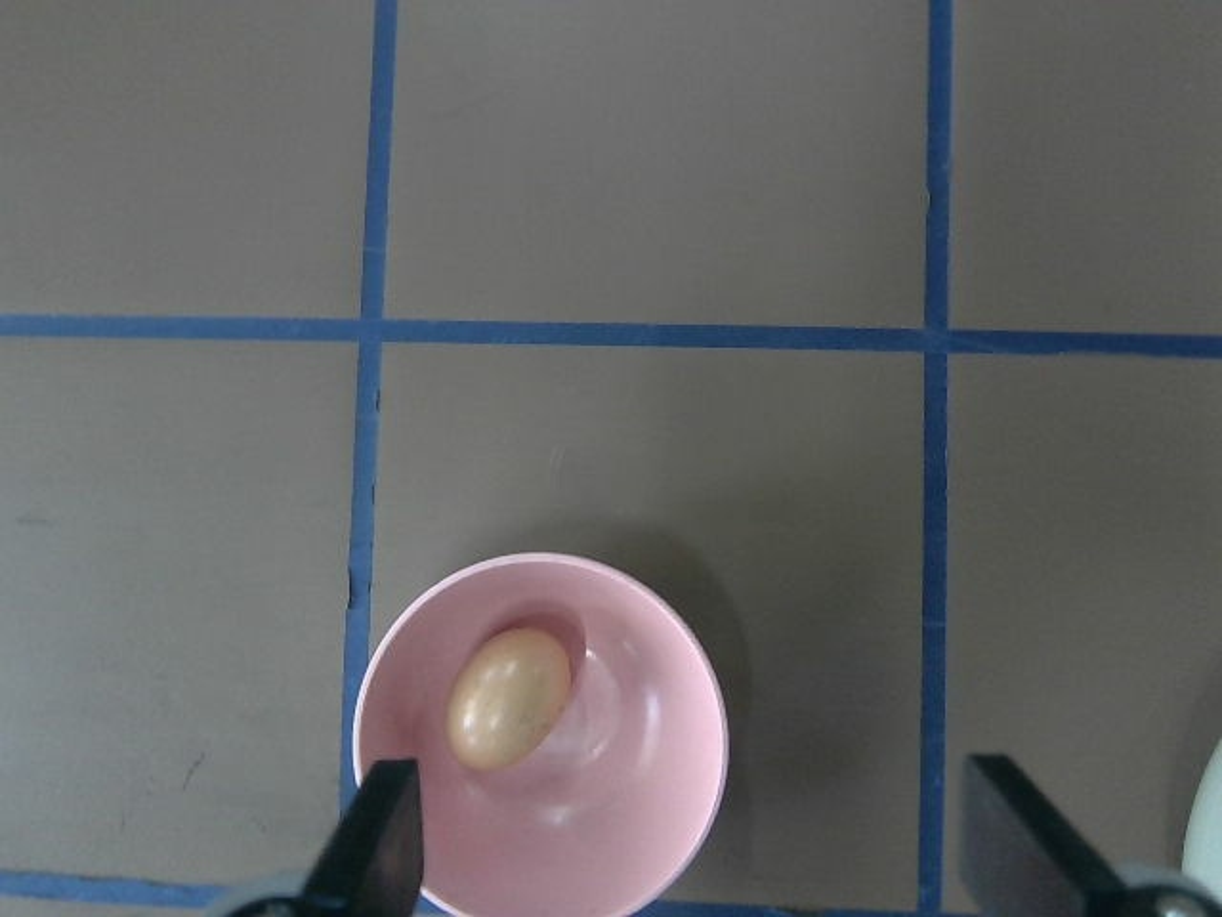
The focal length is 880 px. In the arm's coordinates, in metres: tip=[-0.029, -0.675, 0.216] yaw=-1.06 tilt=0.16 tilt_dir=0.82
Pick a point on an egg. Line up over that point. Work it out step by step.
Egg: at (510, 688)
Where the gripper would land: (673, 639)
Error right in the picture ≈ -0.063 m
Error up in the picture ≈ -0.021 m
Picture right, in the arm's axes = (cos(yaw), sin(yaw)) = (cos(-1.06), sin(-1.06)) = (0.489, -0.872)
Picture up, in the arm's axes = (-sin(yaw), cos(yaw)) = (0.872, 0.489)
Move = error right * picture right + error up * picture up = -0.063 * (0.489, -0.872) + (-0.021) * (0.872, 0.489) = (-0.049, 0.045) m
Goal = tip + move = (-0.029, -0.675) + (-0.049, 0.045) = (-0.078, -0.630) m
Length of the move = sqrt((-0.049)^2 + 0.045^2) = 0.067 m
Lined up before the move (within 0.02 m)? 0.067 >= 0.02, so no
